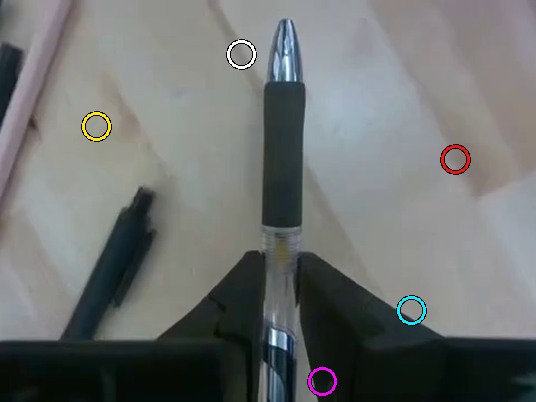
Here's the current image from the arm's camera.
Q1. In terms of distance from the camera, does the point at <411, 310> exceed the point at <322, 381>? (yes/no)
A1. Yes

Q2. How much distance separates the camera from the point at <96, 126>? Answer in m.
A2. 0.124 m

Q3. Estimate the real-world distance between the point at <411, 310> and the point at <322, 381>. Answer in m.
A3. 0.060 m

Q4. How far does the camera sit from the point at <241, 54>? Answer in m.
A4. 0.124 m

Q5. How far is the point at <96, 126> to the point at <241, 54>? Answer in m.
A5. 0.057 m

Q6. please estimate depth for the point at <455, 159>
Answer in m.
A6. 0.125 m

